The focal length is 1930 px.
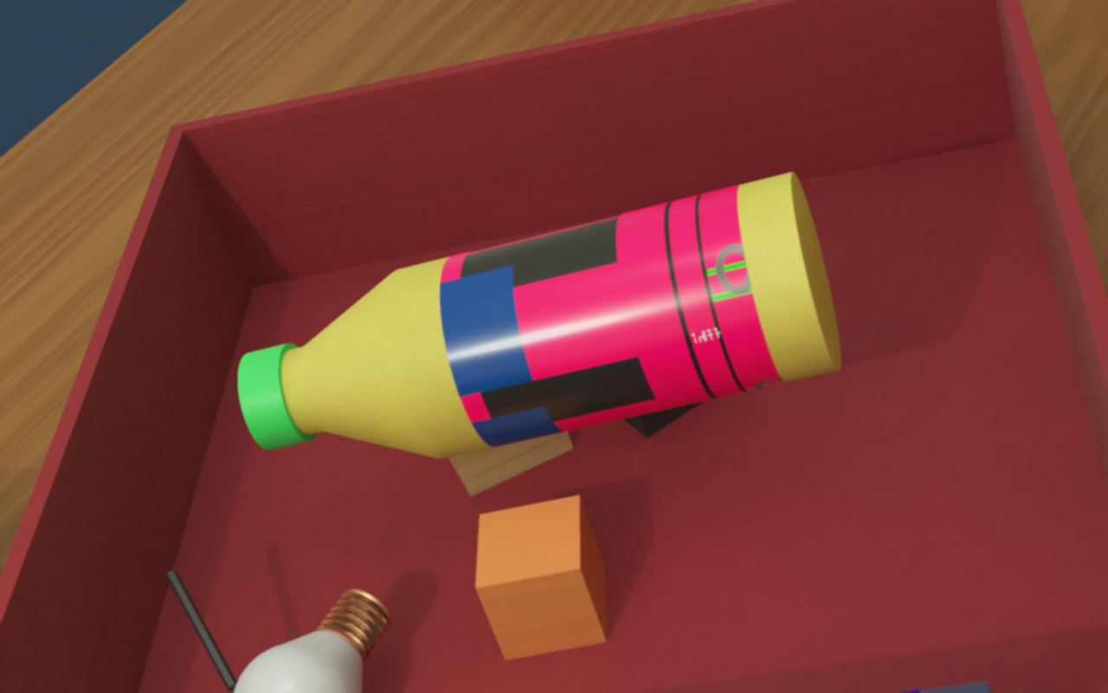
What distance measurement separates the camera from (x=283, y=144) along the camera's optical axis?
0.699 meters

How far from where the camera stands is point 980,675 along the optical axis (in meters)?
0.501

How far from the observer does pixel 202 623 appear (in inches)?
21.61

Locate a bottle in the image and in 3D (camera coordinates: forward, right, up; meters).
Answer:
[563,330], at (0.528, 0.003, 0.004)

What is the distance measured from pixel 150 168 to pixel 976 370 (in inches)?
15.90

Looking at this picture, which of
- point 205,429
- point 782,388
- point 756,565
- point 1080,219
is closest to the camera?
point 1080,219

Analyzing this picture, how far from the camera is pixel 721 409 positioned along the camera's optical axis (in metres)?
0.611

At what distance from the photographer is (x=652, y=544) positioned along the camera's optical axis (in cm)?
57.2

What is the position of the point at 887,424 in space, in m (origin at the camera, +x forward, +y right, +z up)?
(0.585, 0.101, -0.023)

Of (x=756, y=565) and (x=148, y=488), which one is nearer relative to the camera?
(x=756, y=565)

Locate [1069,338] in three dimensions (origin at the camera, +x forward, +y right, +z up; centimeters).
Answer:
(58.2, 15.5, 0.2)

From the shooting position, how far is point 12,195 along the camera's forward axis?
0.858 m

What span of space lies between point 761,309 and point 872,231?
0.159m

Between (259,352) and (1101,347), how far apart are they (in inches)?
9.54

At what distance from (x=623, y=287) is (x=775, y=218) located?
0.147 ft

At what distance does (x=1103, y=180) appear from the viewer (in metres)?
0.656

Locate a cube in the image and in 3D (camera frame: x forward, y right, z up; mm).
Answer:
[541, 578], at (531, -3, -64)

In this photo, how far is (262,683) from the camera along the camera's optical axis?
1.705 feet

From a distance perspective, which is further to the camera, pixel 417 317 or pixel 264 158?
pixel 264 158
